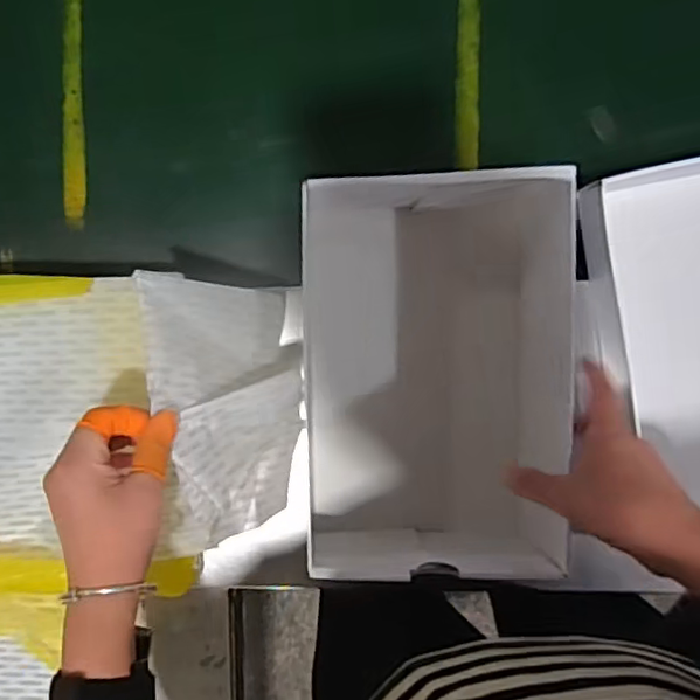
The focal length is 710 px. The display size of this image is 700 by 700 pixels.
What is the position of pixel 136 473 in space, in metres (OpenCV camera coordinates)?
(-0.135, 0.078, 0.420)

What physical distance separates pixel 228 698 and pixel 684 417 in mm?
491

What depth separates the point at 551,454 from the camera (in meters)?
0.631

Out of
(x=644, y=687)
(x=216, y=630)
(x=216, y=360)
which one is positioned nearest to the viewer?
(x=644, y=687)

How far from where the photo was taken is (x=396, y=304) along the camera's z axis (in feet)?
2.064

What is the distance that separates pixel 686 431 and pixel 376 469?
28.5cm

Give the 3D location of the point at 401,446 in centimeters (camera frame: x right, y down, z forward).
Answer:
(4.0, 8.7, 63.0)

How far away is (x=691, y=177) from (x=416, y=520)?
0.371 meters

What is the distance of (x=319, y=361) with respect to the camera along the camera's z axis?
62.2 cm

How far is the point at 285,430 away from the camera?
52.8cm

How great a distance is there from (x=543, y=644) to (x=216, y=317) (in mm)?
312

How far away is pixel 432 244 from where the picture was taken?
620 millimetres

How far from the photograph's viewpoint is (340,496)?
0.623 m

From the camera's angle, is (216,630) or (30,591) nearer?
(30,591)

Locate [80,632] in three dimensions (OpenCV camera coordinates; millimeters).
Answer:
(-160, 168, 387)

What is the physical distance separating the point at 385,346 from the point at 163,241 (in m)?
0.225

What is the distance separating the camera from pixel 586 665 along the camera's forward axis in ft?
1.447

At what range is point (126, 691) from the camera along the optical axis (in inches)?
15.02

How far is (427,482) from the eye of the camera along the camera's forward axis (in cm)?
63.4

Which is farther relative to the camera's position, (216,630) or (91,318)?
(216,630)

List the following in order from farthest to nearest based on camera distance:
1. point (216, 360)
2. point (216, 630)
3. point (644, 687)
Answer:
point (216, 630) > point (216, 360) > point (644, 687)

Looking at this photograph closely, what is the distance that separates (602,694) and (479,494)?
239mm
